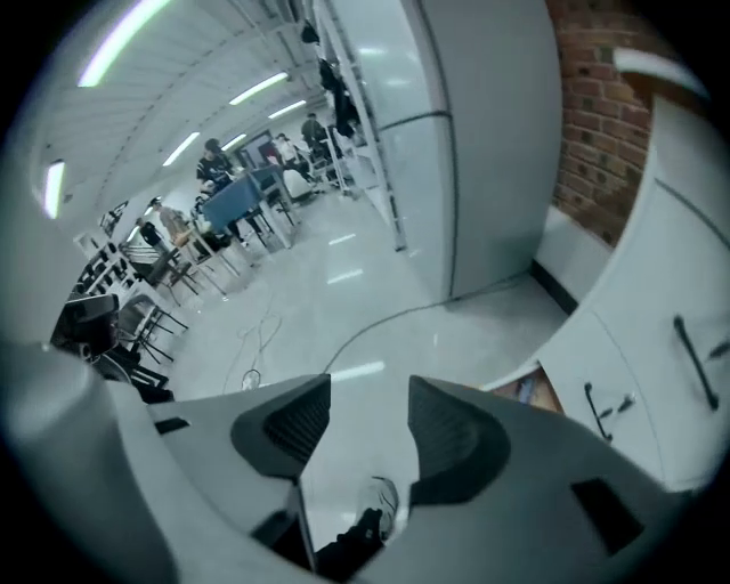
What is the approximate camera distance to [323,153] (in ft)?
8.13

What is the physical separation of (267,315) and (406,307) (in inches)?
34.65

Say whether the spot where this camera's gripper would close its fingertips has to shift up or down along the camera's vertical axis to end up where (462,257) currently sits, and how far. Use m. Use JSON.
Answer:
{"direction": "up", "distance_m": 0.179}

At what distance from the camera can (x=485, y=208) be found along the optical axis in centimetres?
42.4

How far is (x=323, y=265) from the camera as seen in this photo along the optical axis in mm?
1219

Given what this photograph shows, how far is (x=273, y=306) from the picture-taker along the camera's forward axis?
107.7cm

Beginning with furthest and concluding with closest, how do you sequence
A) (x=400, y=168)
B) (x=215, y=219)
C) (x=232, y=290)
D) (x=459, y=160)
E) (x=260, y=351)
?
(x=232, y=290) > (x=215, y=219) > (x=260, y=351) > (x=400, y=168) > (x=459, y=160)

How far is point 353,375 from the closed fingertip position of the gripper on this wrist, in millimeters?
606

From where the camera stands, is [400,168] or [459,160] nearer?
[459,160]

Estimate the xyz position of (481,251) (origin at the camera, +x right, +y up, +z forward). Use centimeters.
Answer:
(39.8, 15.1, 53.9)

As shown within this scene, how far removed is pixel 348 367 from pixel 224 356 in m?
0.89

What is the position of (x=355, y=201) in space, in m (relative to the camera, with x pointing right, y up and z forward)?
(-0.177, 1.166, 2.007)

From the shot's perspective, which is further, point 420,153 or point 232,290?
point 232,290

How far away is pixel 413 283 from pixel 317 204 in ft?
7.50

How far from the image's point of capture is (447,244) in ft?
1.63

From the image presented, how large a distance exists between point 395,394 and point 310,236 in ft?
5.21

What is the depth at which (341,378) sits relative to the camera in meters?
0.65

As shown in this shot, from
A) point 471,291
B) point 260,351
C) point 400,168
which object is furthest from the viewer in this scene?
point 260,351

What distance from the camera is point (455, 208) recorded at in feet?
1.35

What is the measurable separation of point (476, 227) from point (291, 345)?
940 millimetres

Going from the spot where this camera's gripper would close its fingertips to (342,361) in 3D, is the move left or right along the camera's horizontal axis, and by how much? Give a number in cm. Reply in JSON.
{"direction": "left", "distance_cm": 10.6}

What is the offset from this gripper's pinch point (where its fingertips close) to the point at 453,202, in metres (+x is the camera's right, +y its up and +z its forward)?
(0.230, 0.297, 0.294)

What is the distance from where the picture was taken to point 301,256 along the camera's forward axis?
4.651 feet

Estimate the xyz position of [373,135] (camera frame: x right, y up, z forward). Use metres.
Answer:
(0.019, 0.732, 0.628)

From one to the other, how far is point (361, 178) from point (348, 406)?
6.215ft

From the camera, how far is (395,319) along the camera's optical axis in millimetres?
763

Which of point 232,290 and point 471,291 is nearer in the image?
point 471,291
